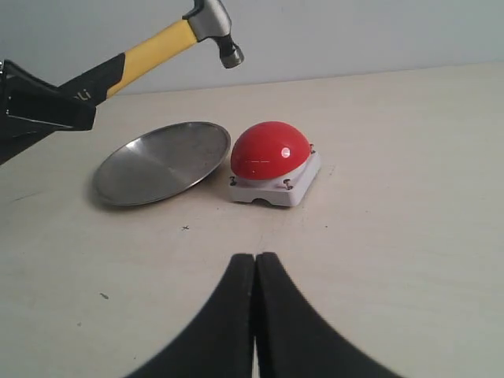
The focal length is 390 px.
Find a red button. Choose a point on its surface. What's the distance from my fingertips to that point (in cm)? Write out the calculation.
Where the fingertips would meet: at (255, 283), depth ≈ 12.0 cm
Red button: at (270, 150), depth ≈ 41.7 cm
Ahead = object depth − fingertip depth = 41.7 − 12.0 = 29.7 cm
Right of the fingertips ≈ 2.0 cm
Down from the fingertips ≈ -6.0 cm
Distance = √(ahead² + right² + down²) = √(29.7² + 2.0² + (-6.0)²) = 30.4 cm
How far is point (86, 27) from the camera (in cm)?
84.5
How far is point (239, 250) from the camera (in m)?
0.393
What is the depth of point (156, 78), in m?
0.860
